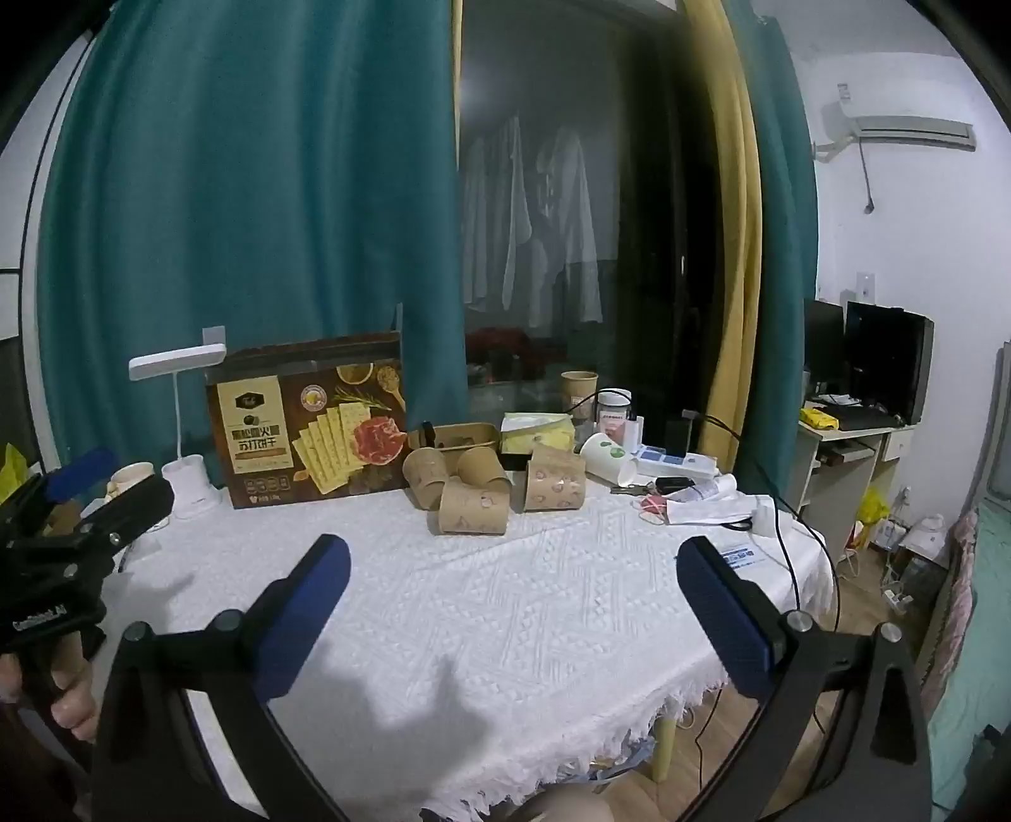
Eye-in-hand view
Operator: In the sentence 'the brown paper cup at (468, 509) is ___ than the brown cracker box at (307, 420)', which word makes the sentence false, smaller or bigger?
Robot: bigger
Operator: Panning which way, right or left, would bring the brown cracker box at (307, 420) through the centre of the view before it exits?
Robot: left
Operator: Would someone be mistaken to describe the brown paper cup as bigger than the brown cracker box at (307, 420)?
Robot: yes
